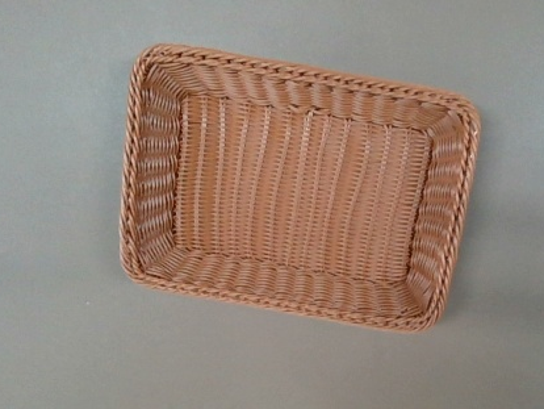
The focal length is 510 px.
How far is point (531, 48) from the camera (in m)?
0.53
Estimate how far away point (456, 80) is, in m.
0.54
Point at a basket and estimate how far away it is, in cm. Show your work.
Position in the image: (291, 187)
Endpoints: (125, 159), (462, 218)
Size in pixels = sqrt((462 - 125)**2 + (218 - 159)**2) = 342 px
True size ~ 34.4 cm
Distance from the camera = focal length * true size / size in pixels = 510 * 34.4 / 342 = 51.3 cm
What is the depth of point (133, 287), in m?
0.60
